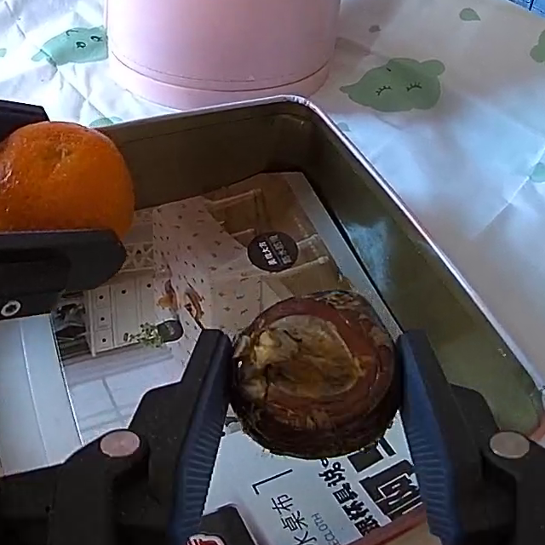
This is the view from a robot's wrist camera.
From the viewpoint of someone facing the lens, which side is the orange at column 54, row 174 on when compared to the dark brown wrinkled fruit at column 314, row 377, right or left?

right

If I poke the orange at column 54, row 174 on its left side, will it slide toward the centre of the photo?

yes

